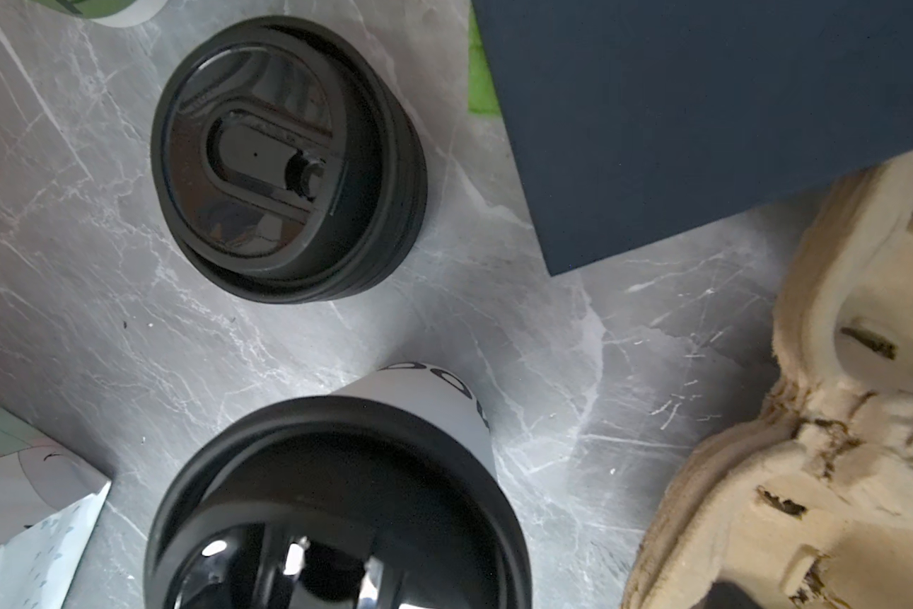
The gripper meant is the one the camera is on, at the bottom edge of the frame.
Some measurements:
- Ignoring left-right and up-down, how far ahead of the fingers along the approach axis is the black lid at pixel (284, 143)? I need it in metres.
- Approximately 0.095 metres.
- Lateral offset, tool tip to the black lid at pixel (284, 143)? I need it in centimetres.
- 5.5 centimetres to the left.
